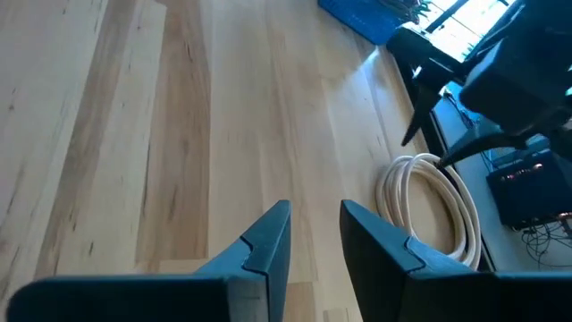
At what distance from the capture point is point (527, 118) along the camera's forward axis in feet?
0.623

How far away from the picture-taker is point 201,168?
0.722 feet

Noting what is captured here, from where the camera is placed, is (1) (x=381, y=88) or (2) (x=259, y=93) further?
(1) (x=381, y=88)

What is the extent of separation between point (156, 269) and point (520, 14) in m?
0.299

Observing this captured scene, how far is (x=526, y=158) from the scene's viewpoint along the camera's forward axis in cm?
246.9

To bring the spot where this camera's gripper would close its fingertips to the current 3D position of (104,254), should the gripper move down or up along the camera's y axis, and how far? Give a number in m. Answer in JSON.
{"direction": "down", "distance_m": 0.034}

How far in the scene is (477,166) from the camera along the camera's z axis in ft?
8.495

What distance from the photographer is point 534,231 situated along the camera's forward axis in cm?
241.8

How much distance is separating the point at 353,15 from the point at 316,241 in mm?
359

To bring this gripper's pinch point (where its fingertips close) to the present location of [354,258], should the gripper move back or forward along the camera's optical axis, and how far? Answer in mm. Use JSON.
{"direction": "back", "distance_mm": 20}

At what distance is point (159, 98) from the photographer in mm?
227

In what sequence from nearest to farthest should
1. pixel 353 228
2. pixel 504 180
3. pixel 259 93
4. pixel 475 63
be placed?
pixel 353 228 < pixel 475 63 < pixel 259 93 < pixel 504 180

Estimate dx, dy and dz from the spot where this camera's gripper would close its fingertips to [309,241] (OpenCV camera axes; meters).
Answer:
(0.004, 0.048, 0.134)

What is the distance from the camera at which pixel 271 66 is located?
317 millimetres

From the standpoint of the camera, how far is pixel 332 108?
1.126ft

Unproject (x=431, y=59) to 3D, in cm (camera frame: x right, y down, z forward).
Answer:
(12.2, -9.0, 25.2)

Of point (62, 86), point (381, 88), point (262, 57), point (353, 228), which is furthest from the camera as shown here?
point (381, 88)

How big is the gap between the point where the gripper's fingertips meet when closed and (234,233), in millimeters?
120

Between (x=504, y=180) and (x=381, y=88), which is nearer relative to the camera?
(x=381, y=88)

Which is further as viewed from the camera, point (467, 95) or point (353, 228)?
point (467, 95)

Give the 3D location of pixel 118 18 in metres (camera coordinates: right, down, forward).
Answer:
(-0.145, -0.120, 0.239)

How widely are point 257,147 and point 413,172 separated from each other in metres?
0.215

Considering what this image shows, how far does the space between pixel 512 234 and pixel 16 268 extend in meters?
2.969

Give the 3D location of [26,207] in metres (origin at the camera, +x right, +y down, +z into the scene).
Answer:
(-0.144, 0.024, 0.155)

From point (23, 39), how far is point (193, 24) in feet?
0.438

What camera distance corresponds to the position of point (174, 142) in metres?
0.217
